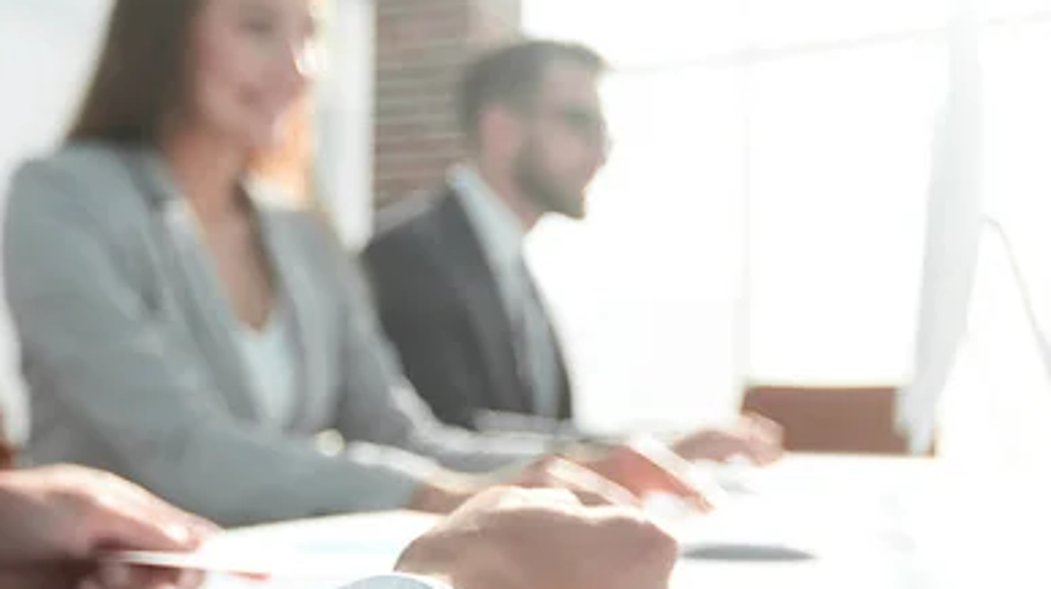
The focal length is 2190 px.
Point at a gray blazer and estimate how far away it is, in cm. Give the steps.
Position in the image: (188, 367)
Opposite edges: (4, 237), (509, 465)
Apparent span = √((509 − 4)² + (465 − 237)²) = 554 px
True span ≈ 50.2 cm
Depth = focal length × true span / apparent span = 2190 × 50.2 / 554 = 198.4 cm
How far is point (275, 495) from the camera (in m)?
1.859
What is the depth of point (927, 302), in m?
1.467
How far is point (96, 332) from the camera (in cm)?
193.1
